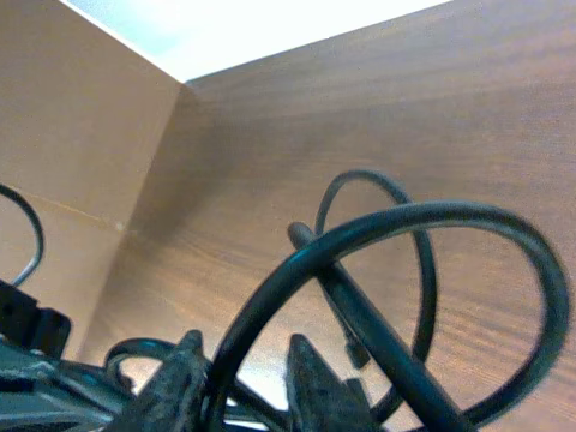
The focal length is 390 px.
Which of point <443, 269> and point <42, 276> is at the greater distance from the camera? point <42, 276>
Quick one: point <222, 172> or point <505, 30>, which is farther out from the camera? point <222, 172>
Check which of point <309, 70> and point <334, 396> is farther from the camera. point <309, 70>
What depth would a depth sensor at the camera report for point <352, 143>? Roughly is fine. 56 centimetres
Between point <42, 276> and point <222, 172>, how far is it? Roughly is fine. 48 centimetres
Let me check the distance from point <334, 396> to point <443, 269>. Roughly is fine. 38 centimetres
